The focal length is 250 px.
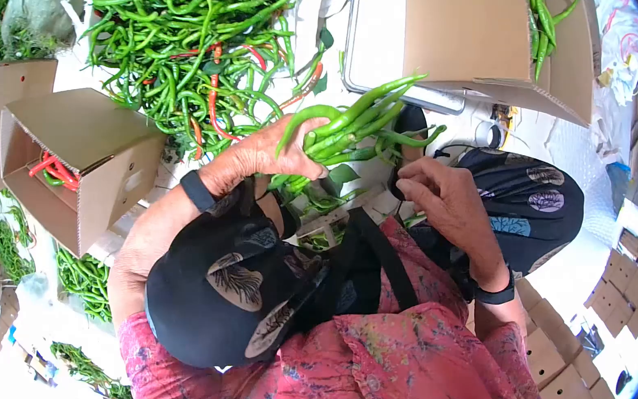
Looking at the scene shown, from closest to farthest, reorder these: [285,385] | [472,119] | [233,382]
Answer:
[285,385], [233,382], [472,119]

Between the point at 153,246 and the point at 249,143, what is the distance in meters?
0.16

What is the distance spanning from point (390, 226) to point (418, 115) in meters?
0.32

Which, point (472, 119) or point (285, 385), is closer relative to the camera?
point (285, 385)

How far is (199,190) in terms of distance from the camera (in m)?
0.25

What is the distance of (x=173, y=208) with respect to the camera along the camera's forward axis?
0.791 feet

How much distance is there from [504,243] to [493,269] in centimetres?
8.4

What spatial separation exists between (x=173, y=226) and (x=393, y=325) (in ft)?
0.84

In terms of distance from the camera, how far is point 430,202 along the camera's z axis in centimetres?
25.3

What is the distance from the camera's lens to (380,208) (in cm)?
66.4

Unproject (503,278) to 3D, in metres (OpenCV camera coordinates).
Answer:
(0.220, 0.094, 0.226)

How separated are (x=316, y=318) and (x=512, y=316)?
271 millimetres

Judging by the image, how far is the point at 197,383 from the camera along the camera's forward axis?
16.4cm

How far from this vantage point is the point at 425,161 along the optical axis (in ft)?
0.86

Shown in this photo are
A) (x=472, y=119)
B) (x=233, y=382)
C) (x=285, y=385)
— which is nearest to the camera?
(x=285, y=385)

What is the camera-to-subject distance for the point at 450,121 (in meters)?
0.59

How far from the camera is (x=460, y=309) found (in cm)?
32.3

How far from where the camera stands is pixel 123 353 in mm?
160

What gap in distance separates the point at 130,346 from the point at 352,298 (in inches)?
10.78

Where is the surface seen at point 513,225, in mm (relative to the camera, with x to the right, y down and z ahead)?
(264, 36, 262)

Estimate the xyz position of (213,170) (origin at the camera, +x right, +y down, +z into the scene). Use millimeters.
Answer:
(-119, -33, 263)
